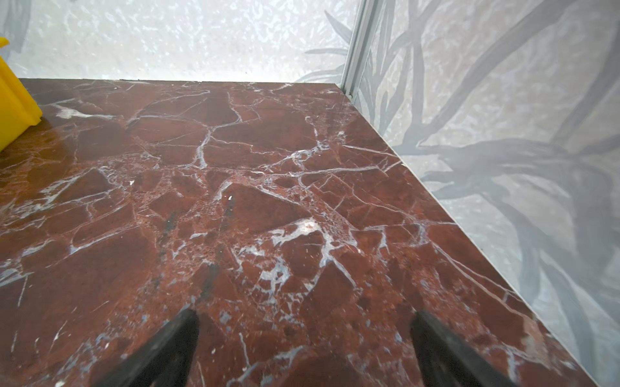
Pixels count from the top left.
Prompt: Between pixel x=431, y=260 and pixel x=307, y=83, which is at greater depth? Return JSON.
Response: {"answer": "pixel x=307, y=83"}

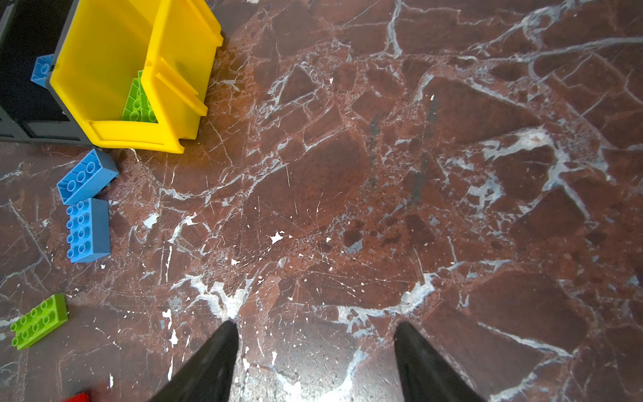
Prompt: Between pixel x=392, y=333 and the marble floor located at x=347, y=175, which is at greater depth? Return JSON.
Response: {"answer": "marble floor located at x=347, y=175"}

